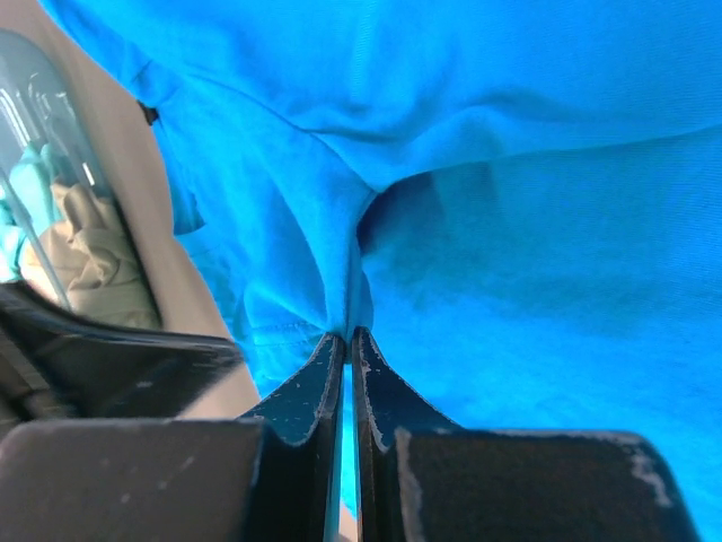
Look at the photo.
<question>Which is the more faraway one, point (672, 357) or point (529, 274)?
1: point (529, 274) 2: point (672, 357)</question>
<answer>1</answer>
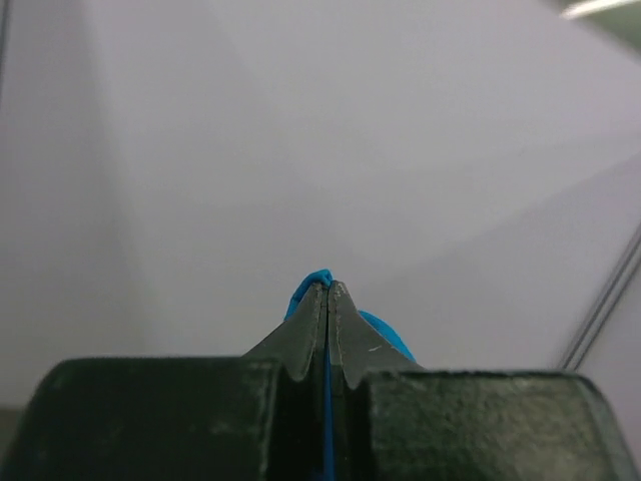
<question>Which is the more faraway one, point (538, 131) or point (444, 46)?
1: point (538, 131) 2: point (444, 46)</question>
<answer>1</answer>
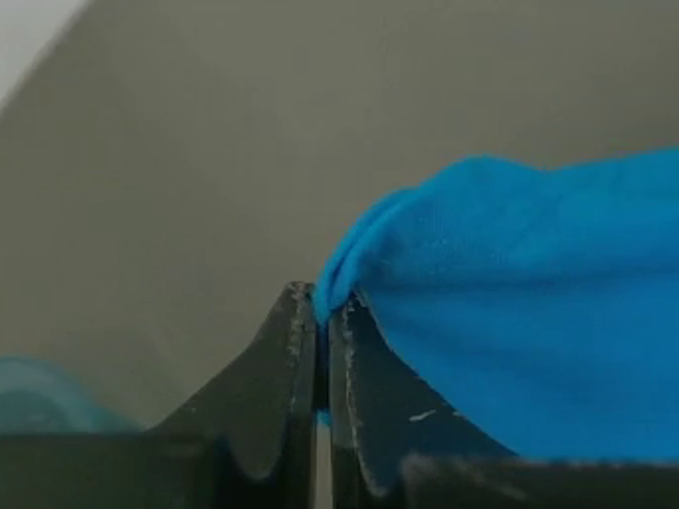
<question>Which is the more faraway one, point (575, 115) or point (373, 26)?
1: point (373, 26) 2: point (575, 115)</question>
<answer>1</answer>
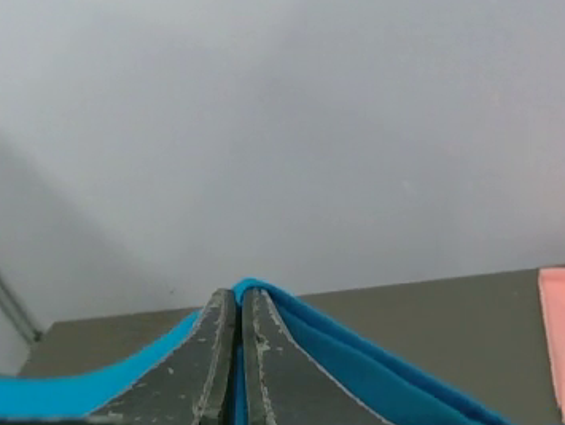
<question>Which is the more faraway one, point (115, 193) or point (137, 0)?
1: point (137, 0) 2: point (115, 193)</question>
<answer>2</answer>
